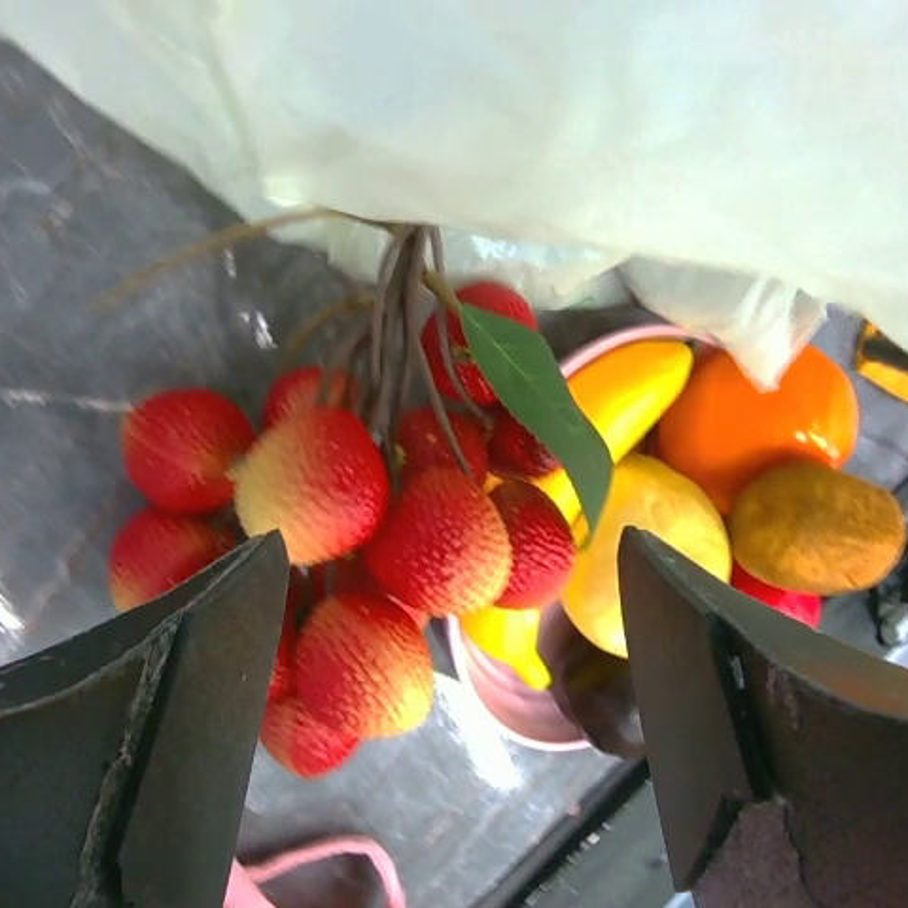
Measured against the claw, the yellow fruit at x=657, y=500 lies right.
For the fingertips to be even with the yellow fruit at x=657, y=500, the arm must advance 9.1 cm.
